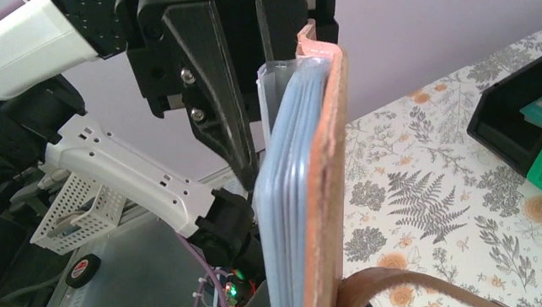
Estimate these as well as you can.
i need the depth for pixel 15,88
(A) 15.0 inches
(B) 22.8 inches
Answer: A
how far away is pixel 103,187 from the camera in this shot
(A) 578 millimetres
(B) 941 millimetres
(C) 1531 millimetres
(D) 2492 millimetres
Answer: B
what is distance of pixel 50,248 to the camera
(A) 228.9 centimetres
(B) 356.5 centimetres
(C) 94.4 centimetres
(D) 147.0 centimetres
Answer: C
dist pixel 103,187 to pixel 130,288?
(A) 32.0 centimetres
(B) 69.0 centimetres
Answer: A
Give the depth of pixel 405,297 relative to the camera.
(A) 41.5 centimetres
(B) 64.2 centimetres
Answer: A
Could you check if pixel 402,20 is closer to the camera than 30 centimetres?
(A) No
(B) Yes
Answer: A
